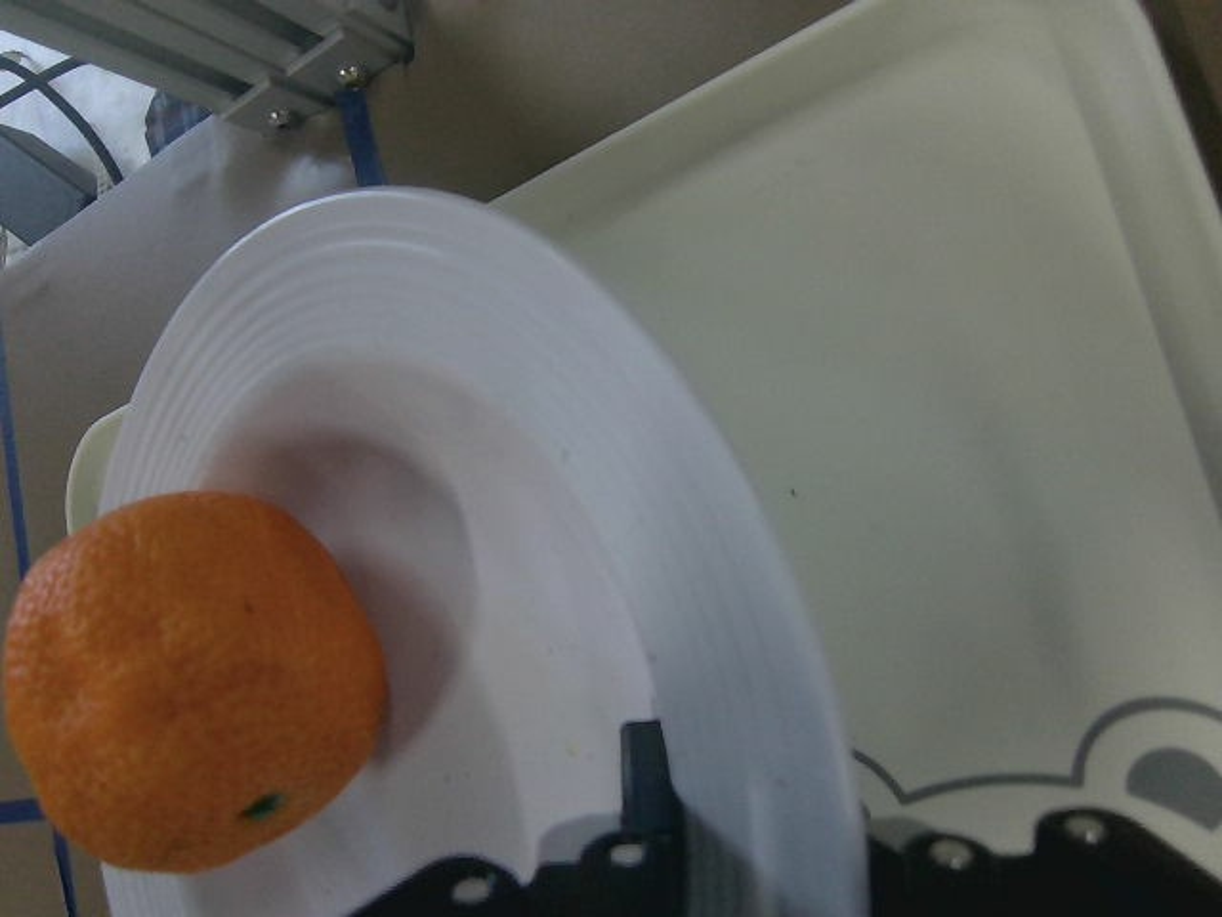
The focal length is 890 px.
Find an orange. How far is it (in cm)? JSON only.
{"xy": [197, 673], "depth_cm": 16.2}
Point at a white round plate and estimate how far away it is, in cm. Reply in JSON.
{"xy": [392, 367], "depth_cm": 15.7}
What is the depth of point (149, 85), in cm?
25.9
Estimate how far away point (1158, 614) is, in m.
0.171
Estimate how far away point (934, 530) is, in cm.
19.3
